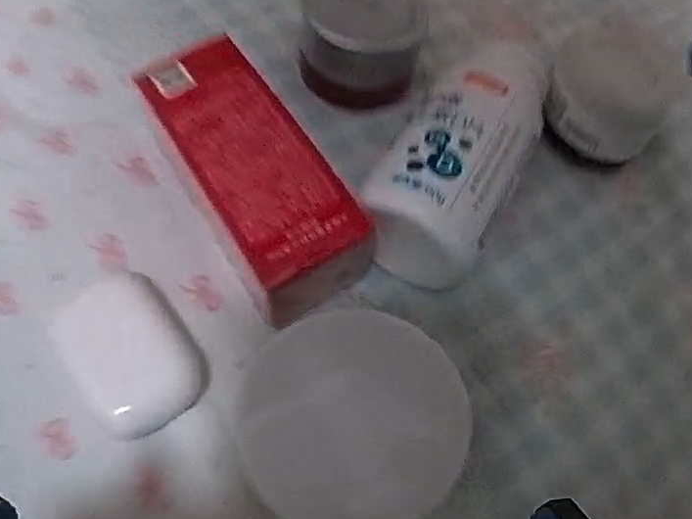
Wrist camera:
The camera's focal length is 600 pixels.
If the grey-lidded jar near x=361, y=40 were moved to the other side of the white-lidded jar near x=609, y=94, which way would it travel in the picture, left or right?
(a) right (b) left
Answer: (a)
After turning the printed photo 360 degrees, which side of the grey-lidded jar near x=361, y=40 is the white-lidded jar near x=609, y=94 on, right or left?
(a) right (b) left
Answer: (a)
